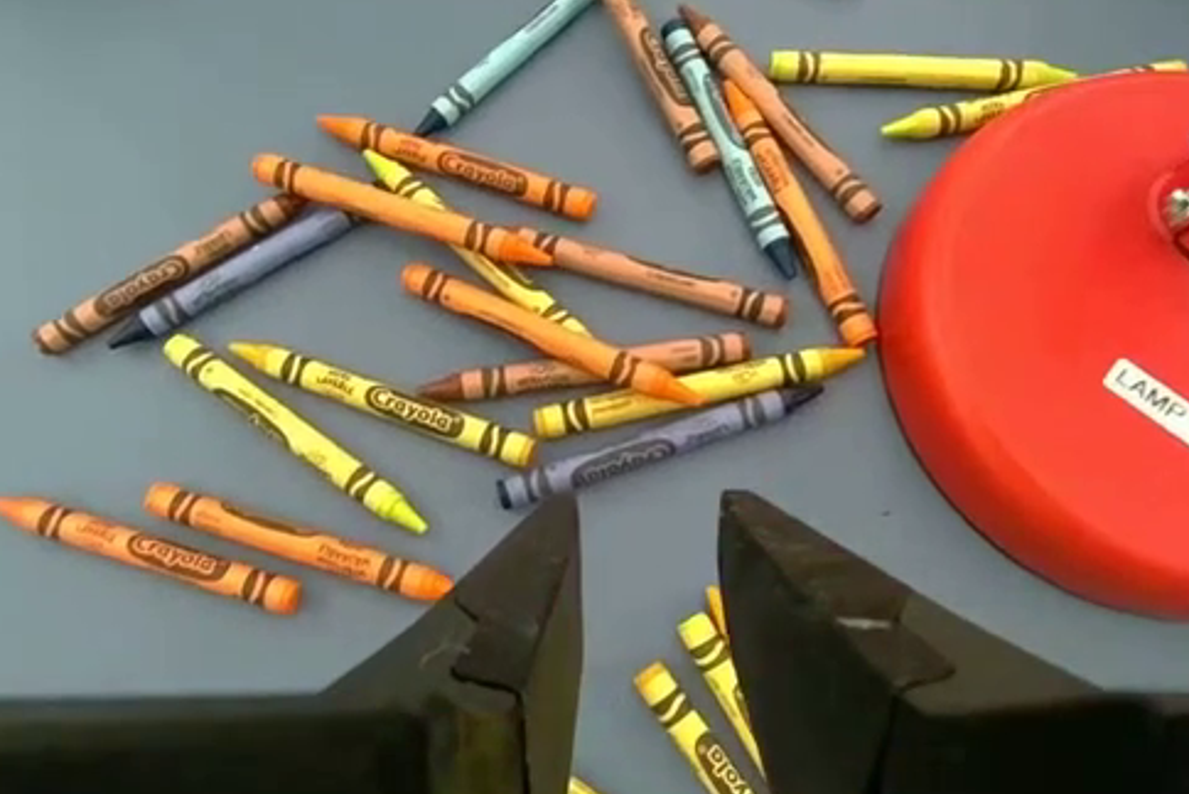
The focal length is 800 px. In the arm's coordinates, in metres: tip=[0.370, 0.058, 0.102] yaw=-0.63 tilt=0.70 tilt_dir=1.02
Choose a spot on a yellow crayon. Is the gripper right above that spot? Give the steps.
Yellow crayon: at (286, 428)
Where the gripper would land: (641, 613)
Error right in the image ≈ -0.096 m
Error up in the image ≈ 0.048 m
Image right, in the arm's axes = (cos(yaw), sin(yaw)) = (cos(-0.63), sin(-0.63)) = (0.808, -0.589)
Image up, in the arm's axes = (-sin(yaw), cos(yaw)) = (0.589, 0.808)
Move = error right × image right + error up × image up = -0.096 × (0.808, -0.589) + 0.048 × (0.589, 0.808) = (-0.049, 0.095) m
Target = tip + move = (0.370, 0.058) + (-0.049, 0.095) = (0.321, 0.153) m
Length of the move = √((-0.049)² + 0.095²) = 0.107 m
Lined up (within 0.02 m)? 0.107 ≥ 0.02, so no
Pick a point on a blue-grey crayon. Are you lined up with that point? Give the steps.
Blue-grey crayon: at (662, 443)
Where the gripper would land: (641, 613)
Error right in the image ≈ 0.007 m
Error up in the image ≈ 0.043 m
Image right, in the arm's axes = (cos(yaw), sin(yaw)) = (cos(-0.63), sin(-0.63)) = (0.808, -0.589)
Image up, in the arm's axes = (-sin(yaw), cos(yaw)) = (0.589, 0.808)
Move = error right × image right + error up × image up = 0.007 × (0.808, -0.589) + 0.043 × (0.589, 0.808) = (0.031, 0.031) m
Target = tip + move = (0.370, 0.058) + (0.031, 0.031) = (0.401, 0.089) m
Length of the move = √(0.031² + 0.031²) = 0.044 m
Lined up (within 0.02 m)? 0.044 ≥ 0.02, so no
